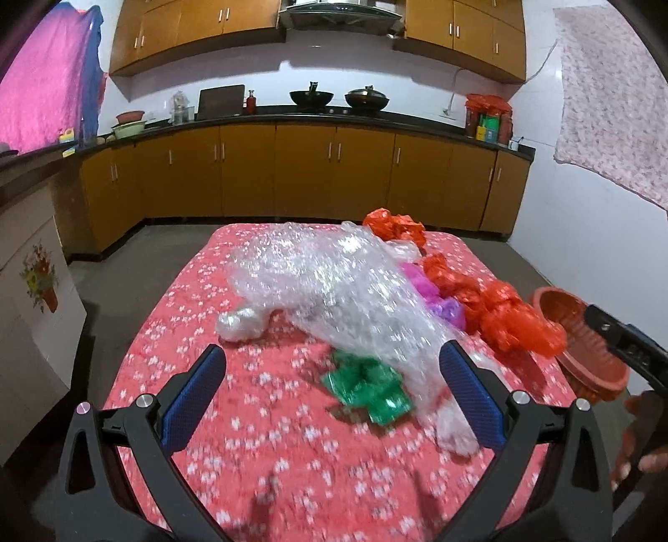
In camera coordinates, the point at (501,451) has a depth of 4 cm.
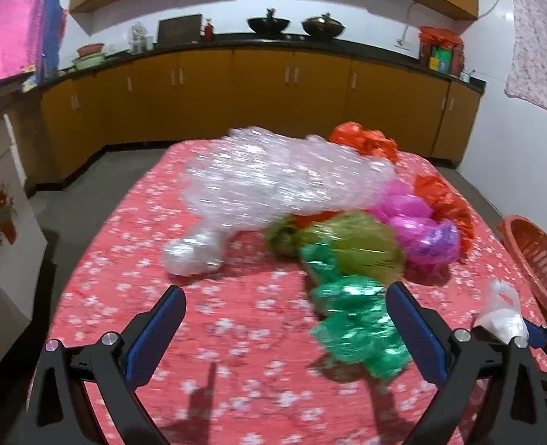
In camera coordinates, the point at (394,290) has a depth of 10 cm.
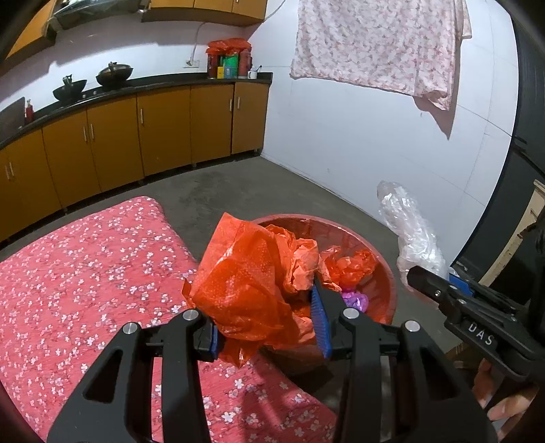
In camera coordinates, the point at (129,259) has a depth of 25 cm.
